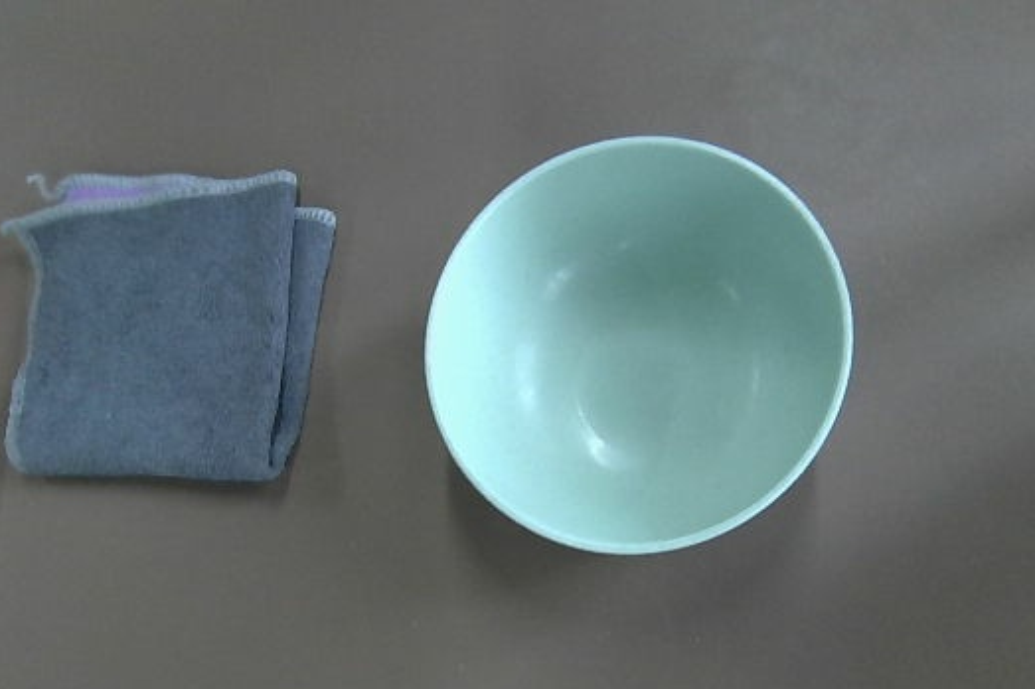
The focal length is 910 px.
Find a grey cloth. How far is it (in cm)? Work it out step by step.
Position in the image: (178, 281)
Edge pixels: (168, 176), (173, 476)
Apparent size = √((173 − 168)² + (476 − 176)²) = 300 px
Physical size ≈ 12.9 cm
Depth = focal length × physical size ÷ apparent size = 910 × 12.9 ÷ 300 = 39.1 cm
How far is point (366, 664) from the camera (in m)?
0.35
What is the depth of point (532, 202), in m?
0.31
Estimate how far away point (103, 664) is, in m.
0.37
